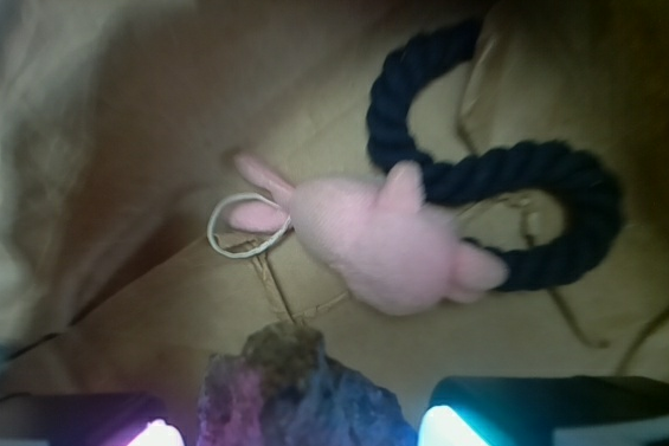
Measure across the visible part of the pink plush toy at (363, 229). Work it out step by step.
Physical span ~ 4.4 cm
Edges: (337, 274), (403, 162)
Apparent span = sqrt((403 - 337)**2 + (274 - 162)**2) = 130 px
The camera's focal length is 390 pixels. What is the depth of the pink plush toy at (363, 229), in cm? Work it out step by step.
Depth = focal length * physical span / apparent span = 390 * 4.4 / 130 = 13.2 cm
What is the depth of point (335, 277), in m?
0.167
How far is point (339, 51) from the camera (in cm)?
14.7
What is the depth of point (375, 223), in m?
0.128
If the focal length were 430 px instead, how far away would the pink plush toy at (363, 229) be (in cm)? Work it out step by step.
Depth = focal length * physical span / apparent span = 430 * 4.4 / 130 = 14.6 cm
